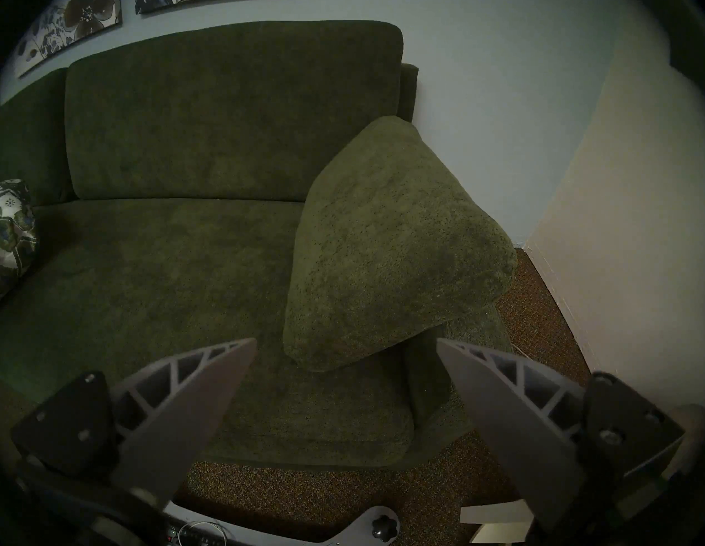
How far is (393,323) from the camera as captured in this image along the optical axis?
0.949ft

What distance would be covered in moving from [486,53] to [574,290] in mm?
1059

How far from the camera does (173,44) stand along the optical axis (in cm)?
52.9

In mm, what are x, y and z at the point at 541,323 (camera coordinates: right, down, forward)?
(857, 231, 1150)

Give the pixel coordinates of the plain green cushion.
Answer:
(388, 247)

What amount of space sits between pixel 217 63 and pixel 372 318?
697 mm

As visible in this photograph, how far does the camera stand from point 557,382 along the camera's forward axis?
2.49 inches

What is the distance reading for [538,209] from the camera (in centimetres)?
130.3

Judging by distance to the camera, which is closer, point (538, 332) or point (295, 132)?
point (295, 132)

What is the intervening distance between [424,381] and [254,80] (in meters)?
0.712

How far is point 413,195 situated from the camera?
30.3cm

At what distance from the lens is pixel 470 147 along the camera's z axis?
3.560ft

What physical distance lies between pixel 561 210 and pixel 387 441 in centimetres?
138.7

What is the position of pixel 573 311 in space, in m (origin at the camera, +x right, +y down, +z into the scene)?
(1.014, 0.180, 1.127)

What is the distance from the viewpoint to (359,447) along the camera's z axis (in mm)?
361

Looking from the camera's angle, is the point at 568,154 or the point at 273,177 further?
the point at 568,154

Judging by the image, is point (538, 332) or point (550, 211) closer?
point (538, 332)

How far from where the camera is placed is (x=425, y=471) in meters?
0.742
